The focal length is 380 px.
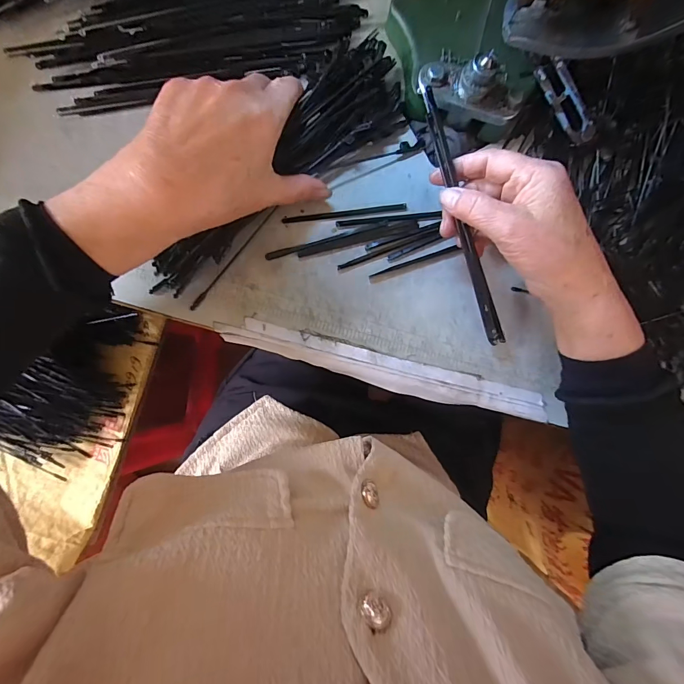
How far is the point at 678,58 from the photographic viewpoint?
27.1 centimetres

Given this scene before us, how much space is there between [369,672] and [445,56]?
388 mm

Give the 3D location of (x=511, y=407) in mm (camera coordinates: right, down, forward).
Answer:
(136, 53, 303)

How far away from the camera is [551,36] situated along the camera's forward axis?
221 mm

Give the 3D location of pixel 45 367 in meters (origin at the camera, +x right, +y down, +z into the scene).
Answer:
(-0.335, 0.028, 0.426)

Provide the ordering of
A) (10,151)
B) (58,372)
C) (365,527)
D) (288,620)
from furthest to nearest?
(58,372)
(10,151)
(365,527)
(288,620)

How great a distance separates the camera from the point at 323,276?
11.72 inches

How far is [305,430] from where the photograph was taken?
14.53 inches

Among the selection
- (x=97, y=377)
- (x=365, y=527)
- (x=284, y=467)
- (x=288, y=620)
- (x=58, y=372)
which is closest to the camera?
(x=288, y=620)

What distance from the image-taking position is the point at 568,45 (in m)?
0.219

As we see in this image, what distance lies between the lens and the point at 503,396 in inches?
11.91

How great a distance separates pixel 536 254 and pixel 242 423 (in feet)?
1.010

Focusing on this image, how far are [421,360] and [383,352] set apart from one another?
0.031 meters

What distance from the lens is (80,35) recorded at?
0.927ft

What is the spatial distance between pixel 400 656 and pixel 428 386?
172 millimetres

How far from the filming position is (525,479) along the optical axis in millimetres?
660

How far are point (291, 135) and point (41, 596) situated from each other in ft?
1.010

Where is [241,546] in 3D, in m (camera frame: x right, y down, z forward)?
(-0.052, 0.106, 0.195)

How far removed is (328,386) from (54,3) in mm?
405

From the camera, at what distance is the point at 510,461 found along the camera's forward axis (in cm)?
70.3

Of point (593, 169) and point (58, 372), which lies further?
point (58, 372)

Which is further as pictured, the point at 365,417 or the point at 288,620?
the point at 365,417

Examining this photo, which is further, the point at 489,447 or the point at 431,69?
the point at 489,447
